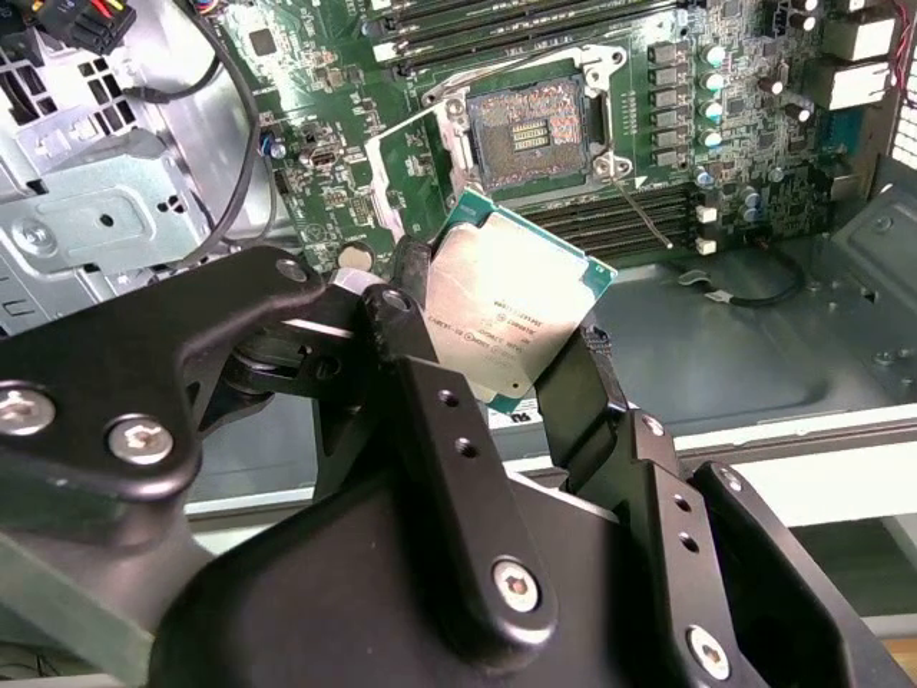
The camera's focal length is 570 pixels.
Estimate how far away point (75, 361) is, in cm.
6.7
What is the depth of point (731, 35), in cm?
26.9
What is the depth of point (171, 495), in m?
0.060
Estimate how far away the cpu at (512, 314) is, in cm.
15.2
